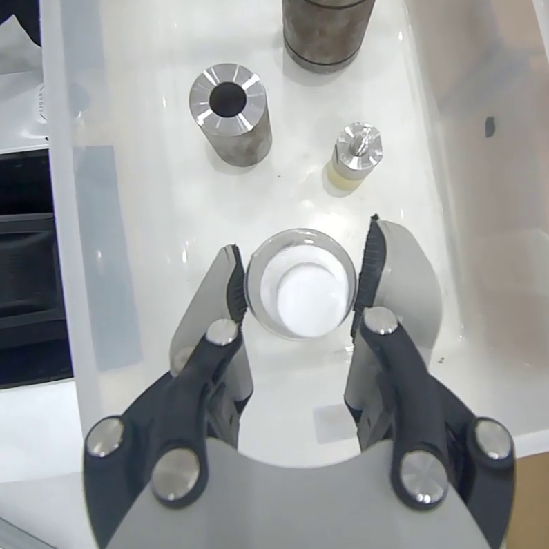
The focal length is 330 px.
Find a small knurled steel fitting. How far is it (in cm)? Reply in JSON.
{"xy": [356, 160], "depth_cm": 16.7}
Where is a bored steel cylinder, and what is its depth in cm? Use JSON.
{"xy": [233, 124], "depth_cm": 16.0}
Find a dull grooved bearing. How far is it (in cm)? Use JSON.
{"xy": [331, 14], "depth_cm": 16.1}
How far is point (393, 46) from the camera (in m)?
0.22
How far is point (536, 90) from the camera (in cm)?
12.9
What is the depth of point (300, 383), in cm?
20.6
